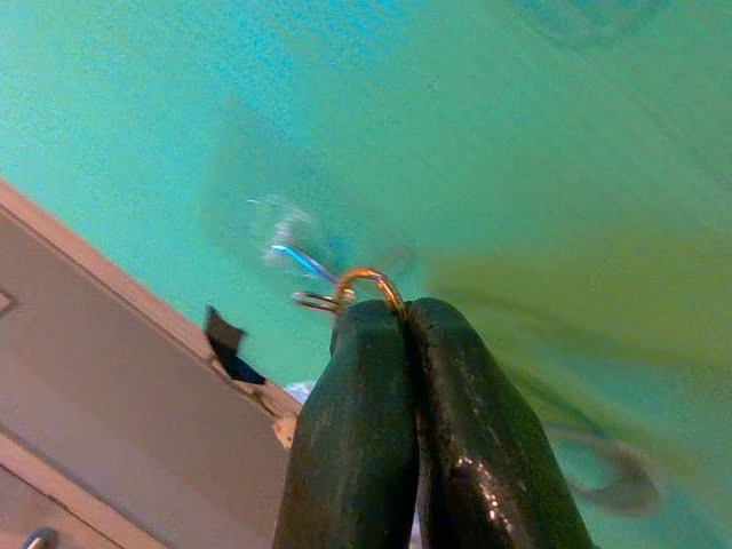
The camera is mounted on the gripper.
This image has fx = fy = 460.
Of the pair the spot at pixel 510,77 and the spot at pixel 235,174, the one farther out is the spot at pixel 235,174.
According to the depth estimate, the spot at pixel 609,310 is 8.7 cm from the camera.
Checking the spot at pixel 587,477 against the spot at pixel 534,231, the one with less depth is the spot at pixel 534,231.
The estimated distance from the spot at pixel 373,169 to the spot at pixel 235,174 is 3.8 cm.
